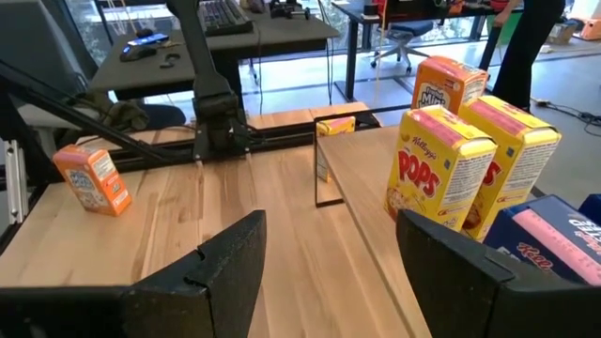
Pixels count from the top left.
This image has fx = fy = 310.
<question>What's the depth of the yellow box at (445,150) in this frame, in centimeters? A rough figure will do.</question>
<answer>roughly 24 cm</answer>
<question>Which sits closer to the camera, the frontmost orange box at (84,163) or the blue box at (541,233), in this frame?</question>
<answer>the blue box</answer>
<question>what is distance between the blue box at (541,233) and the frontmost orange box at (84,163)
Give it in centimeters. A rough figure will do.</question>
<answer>roughly 58 cm</answer>
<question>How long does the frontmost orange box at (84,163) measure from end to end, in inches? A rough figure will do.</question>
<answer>roughly 5 in</answer>
